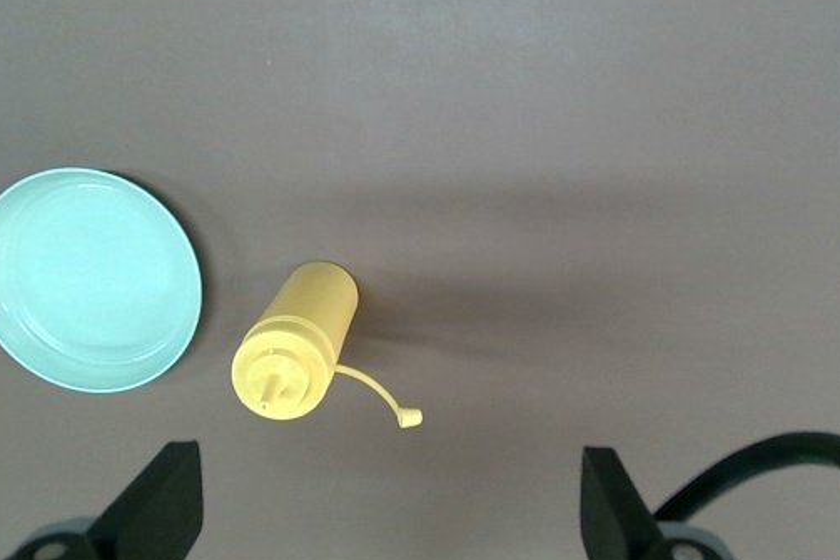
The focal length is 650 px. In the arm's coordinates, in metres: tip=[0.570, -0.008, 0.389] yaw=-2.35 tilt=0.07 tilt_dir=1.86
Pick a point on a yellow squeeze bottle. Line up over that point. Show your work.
Yellow squeeze bottle: at (286, 363)
Spot straight below the gripper: (438, 213)
Error right in the image ≈ -0.090 m
Error up in the image ≈ -0.068 m
Image right, in the arm's axes = (cos(yaw), sin(yaw)) = (cos(-2.35), sin(-2.35)) = (-0.703, -0.711)
Image up, in the arm's axes = (-sin(yaw), cos(yaw)) = (0.711, -0.703)
Move = error right × image right + error up × image up = -0.090 × (-0.703, -0.711) + (-0.068) × (0.711, -0.703) = (0.015, 0.112) m
Target = tip + move = (0.570, -0.008) + (0.015, 0.112) = (0.585, 0.104) m
Distance to move = √(0.015² + 0.112²) = 0.113 m
Lined up before the move (within 0.02 m)? 0.113 ≥ 0.02, so no
